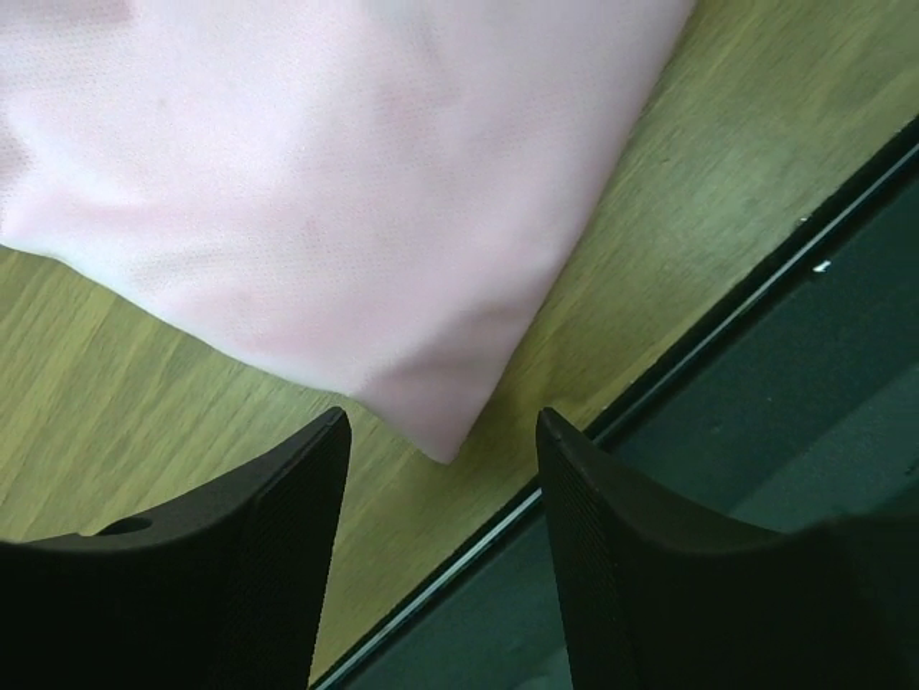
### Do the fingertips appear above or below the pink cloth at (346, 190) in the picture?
below

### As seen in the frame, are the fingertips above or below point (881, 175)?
below

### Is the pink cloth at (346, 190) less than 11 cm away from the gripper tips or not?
yes

